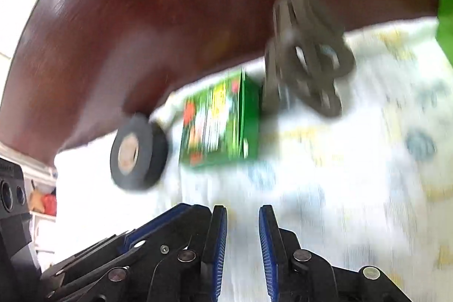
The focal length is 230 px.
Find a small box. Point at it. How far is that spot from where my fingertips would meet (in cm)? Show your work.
Where the fingertips would meet: at (243, 216), depth ≈ 12.9 cm
Small box: at (220, 118), depth ≈ 13.8 cm
Ahead = object depth − fingertip depth = 13.8 − 12.9 = 0.9 cm
Right of the fingertips ≈ -1.4 cm
Down from the fingertips ≈ -5.8 cm
Straight-line distance = √(ahead² + right² + down²) = √(0.9² + (-1.4)² + (-5.8)²) = 6.0 cm
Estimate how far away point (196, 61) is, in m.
0.153
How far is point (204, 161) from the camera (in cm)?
14.6
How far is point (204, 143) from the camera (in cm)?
14.5
